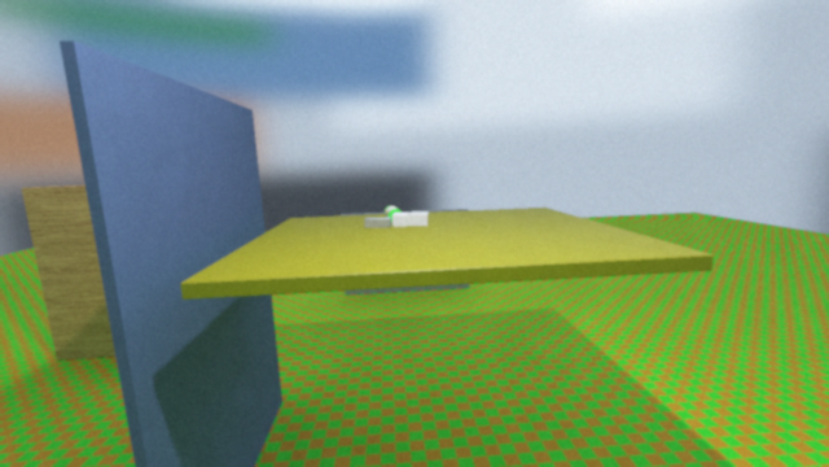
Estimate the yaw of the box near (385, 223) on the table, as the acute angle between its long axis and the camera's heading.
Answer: 84 degrees
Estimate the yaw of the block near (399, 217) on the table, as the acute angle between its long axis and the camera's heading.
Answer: 83 degrees
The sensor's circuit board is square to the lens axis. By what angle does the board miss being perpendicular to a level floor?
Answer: 10 degrees
